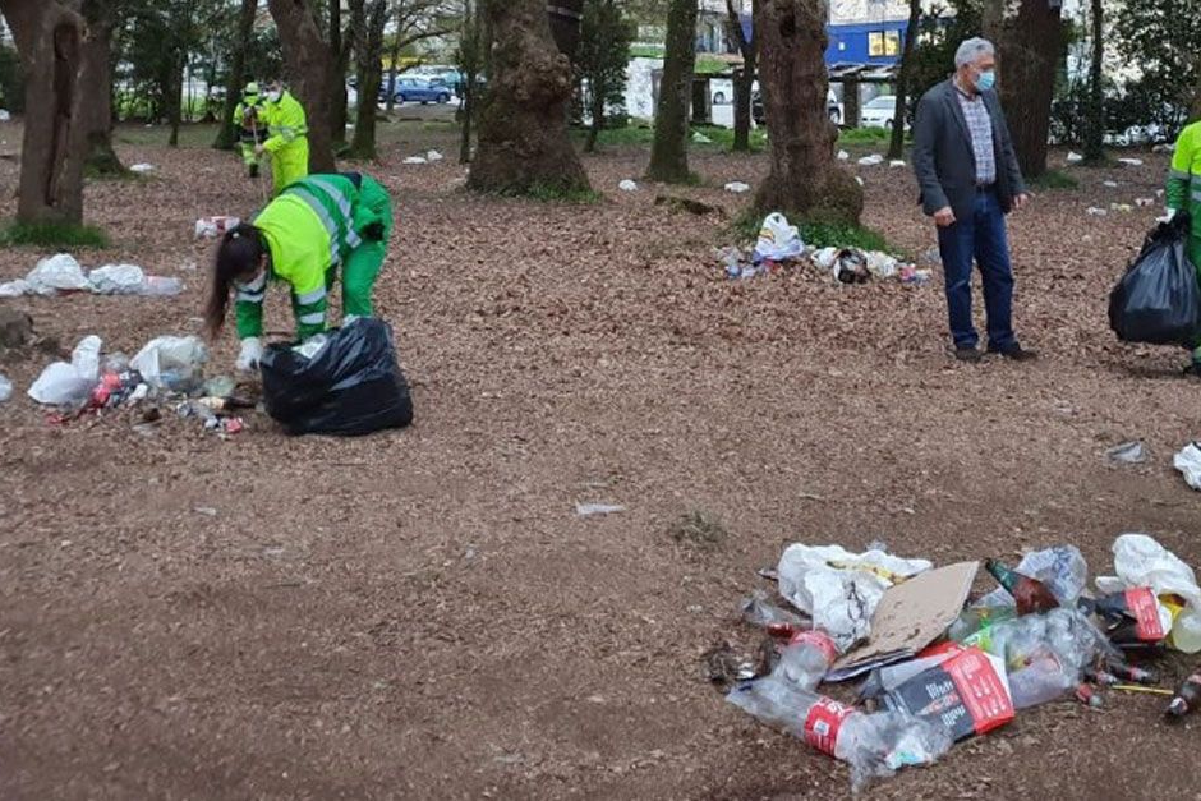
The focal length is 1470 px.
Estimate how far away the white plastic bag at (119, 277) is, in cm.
940.6
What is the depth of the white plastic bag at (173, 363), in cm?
648.0
